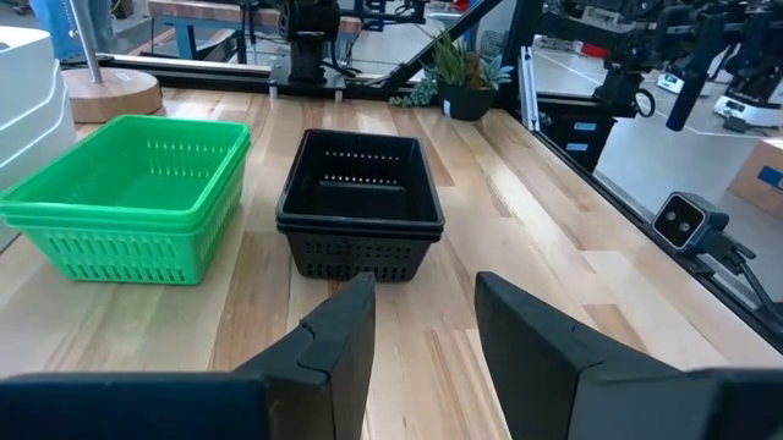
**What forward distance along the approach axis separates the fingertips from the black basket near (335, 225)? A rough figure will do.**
about 16 cm

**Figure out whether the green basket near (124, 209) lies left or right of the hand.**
left

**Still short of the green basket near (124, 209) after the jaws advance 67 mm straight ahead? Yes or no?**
yes

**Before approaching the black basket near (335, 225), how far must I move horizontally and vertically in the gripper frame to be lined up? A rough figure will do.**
5 cm left / 4 cm down

